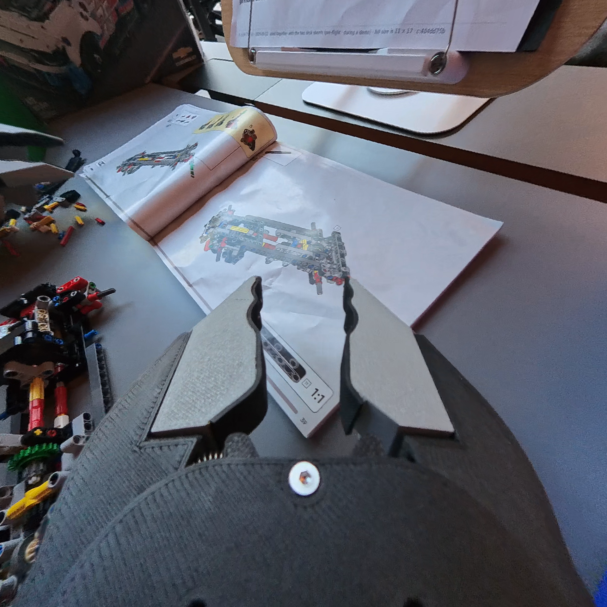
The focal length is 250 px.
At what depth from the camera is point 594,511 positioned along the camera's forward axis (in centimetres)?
11.0

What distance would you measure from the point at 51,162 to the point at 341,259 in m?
0.583

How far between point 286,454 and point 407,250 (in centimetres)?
16.2

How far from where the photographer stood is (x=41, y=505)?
0.470 ft

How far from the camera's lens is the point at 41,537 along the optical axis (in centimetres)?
13.0

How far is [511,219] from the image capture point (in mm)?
189

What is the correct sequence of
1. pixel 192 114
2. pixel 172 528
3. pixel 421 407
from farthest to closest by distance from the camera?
1. pixel 192 114
2. pixel 421 407
3. pixel 172 528

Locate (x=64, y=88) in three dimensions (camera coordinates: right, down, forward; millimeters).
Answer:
(-495, -445, 526)

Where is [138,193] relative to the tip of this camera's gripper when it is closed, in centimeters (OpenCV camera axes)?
(-17.8, -10.5, 12.4)

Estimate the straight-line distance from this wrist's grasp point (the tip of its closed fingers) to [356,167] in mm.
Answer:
171

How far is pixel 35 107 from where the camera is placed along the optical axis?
0.541 metres

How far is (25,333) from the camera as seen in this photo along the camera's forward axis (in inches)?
6.95

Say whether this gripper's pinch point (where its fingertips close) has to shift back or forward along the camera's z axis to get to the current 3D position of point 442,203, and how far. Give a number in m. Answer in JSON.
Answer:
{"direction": "forward", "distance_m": 0.053}

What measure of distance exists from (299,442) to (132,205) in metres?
0.277

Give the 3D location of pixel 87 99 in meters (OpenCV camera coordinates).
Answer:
(-0.463, -0.438, 0.547)

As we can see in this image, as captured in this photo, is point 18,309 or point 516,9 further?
point 18,309

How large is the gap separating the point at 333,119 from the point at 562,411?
13.71 inches

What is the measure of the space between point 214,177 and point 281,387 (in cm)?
23.7

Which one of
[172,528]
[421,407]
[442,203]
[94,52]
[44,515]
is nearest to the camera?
[172,528]

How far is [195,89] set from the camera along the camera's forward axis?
0.481 m

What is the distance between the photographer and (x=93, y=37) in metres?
0.479

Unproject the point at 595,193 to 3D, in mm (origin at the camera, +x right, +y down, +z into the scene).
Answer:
(210, -79, 183)

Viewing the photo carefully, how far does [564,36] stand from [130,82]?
0.718m

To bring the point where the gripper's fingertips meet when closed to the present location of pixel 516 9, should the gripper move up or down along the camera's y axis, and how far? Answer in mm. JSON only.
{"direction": "up", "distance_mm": 161}

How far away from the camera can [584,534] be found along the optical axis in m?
0.108

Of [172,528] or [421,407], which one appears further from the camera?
[421,407]

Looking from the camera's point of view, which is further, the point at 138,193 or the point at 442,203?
the point at 138,193
